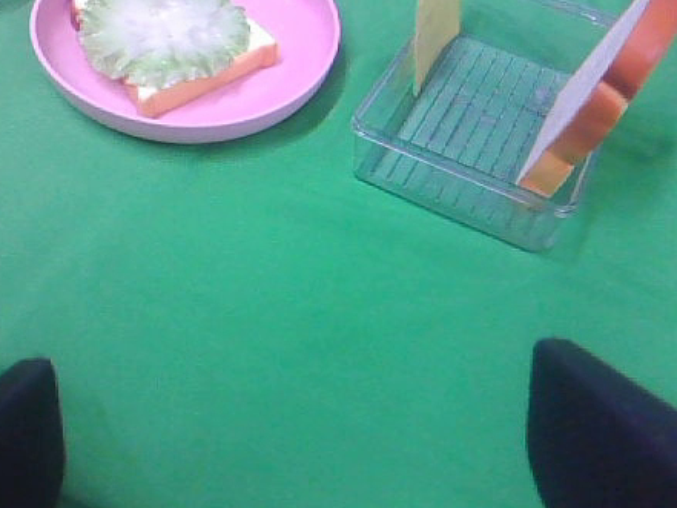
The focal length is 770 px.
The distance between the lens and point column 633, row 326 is 435 mm.
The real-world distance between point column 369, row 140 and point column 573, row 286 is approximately 141 mm.
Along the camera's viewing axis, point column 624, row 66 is 389 mm out.
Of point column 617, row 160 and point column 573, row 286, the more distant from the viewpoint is point column 617, row 160.
